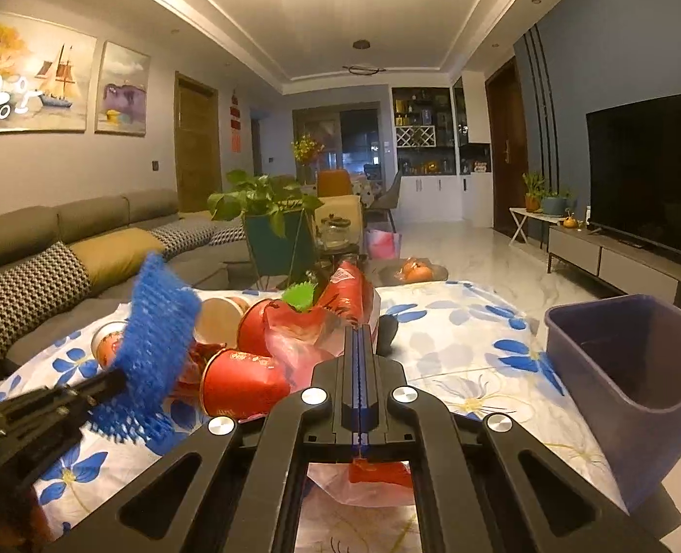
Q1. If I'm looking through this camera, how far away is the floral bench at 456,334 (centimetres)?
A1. It's 32.0 centimetres away.

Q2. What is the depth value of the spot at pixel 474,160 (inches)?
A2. I'd estimate 160.4 inches.

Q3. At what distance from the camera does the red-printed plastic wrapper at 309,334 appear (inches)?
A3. Close to 6.1 inches.

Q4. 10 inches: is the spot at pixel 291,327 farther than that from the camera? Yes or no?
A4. no

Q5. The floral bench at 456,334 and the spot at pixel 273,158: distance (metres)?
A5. Estimated: 5.116 metres.

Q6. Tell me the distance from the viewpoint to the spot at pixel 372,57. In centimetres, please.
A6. The depth is 346.4 centimetres.

